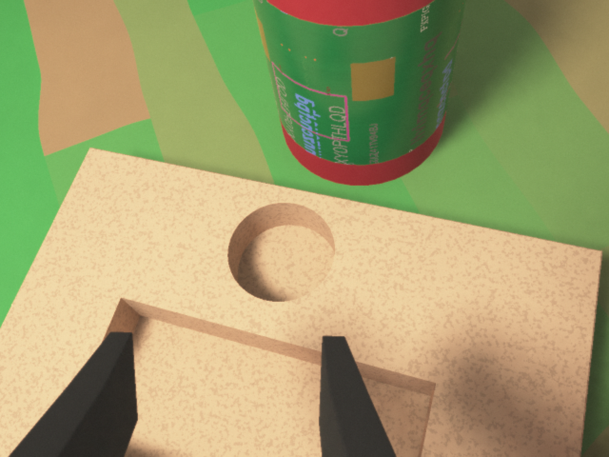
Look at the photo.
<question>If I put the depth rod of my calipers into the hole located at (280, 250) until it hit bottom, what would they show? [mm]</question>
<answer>17</answer>
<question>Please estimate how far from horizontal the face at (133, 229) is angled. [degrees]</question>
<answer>0</answer>
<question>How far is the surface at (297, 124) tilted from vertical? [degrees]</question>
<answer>0</answer>
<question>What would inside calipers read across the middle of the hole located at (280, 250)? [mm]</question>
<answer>35</answer>
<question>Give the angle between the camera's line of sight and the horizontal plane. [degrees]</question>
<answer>63</answer>
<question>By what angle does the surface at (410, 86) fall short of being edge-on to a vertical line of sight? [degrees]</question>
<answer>0</answer>
